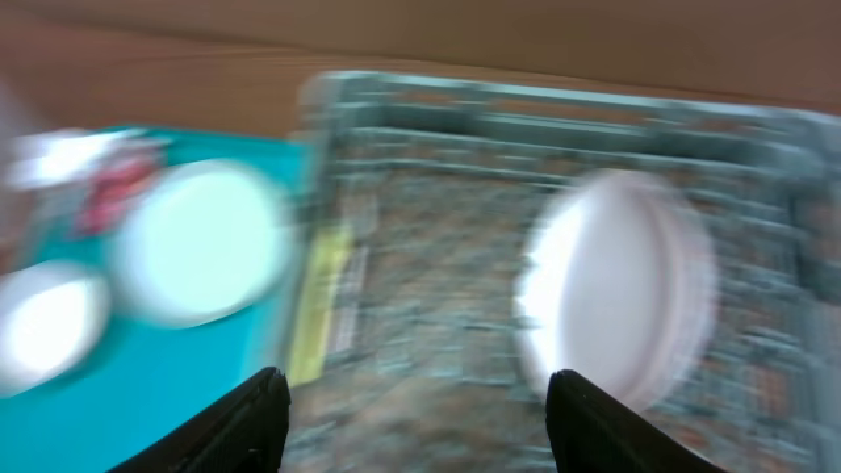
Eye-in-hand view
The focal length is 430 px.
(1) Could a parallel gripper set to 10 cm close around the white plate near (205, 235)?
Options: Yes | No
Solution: No
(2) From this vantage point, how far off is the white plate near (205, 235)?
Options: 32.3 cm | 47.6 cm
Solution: 47.6 cm
